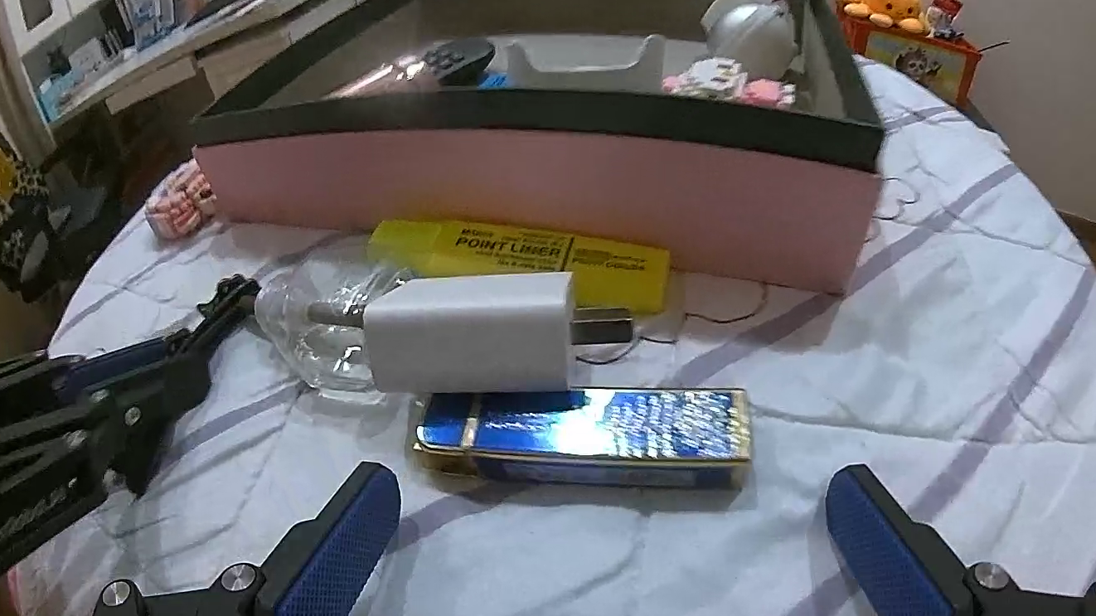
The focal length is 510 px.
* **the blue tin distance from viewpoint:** 11.0cm
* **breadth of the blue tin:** 2.2cm
